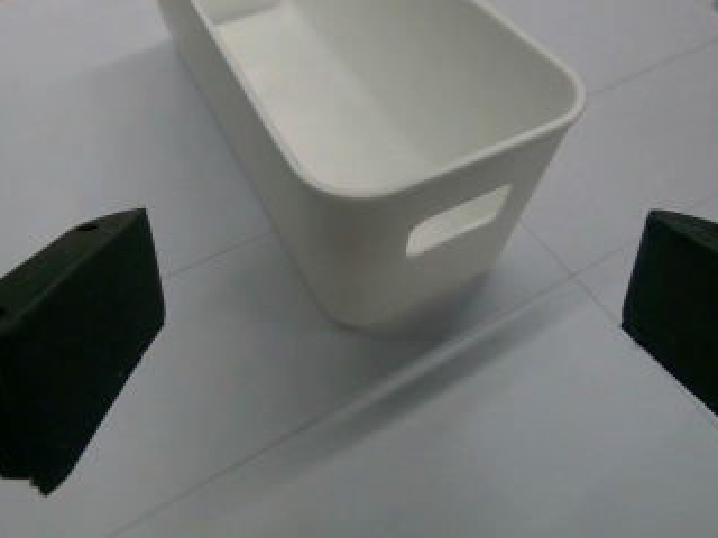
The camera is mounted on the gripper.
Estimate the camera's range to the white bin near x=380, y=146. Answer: The camera is 26.8 centimeters from the white bin near x=380, y=146.
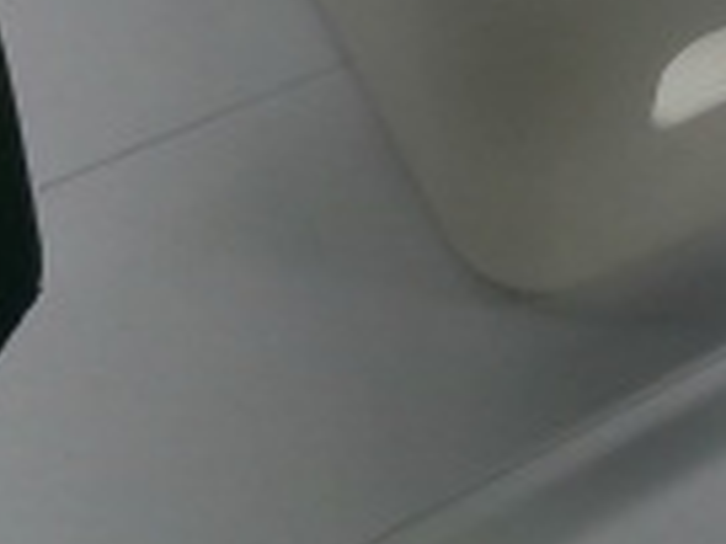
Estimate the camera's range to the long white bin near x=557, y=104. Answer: The camera is 14.9 centimeters from the long white bin near x=557, y=104.
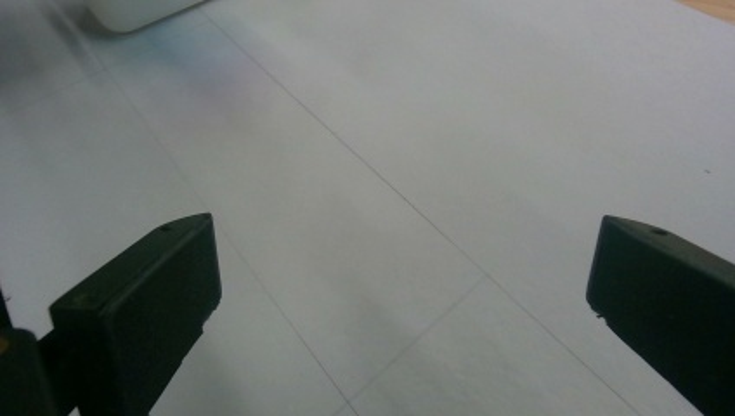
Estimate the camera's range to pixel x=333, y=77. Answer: The camera is 27.9 centimeters from pixel x=333, y=77.
